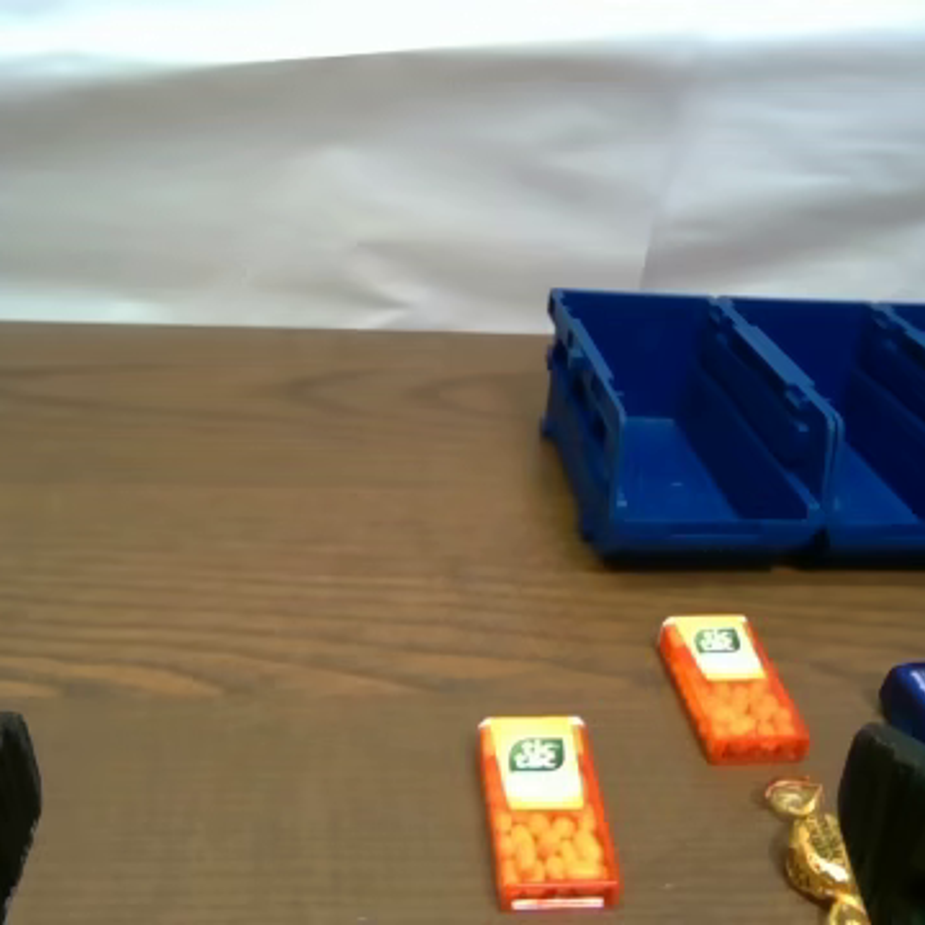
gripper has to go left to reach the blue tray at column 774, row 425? No
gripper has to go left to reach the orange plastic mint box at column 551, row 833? No
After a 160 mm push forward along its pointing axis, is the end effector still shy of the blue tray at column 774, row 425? Yes
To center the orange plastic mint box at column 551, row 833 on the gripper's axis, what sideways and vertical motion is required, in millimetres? 34 right and 148 down
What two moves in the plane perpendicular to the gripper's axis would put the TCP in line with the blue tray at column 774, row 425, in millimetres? 149 right and 86 down
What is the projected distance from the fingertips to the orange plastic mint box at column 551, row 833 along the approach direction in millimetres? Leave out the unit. 115
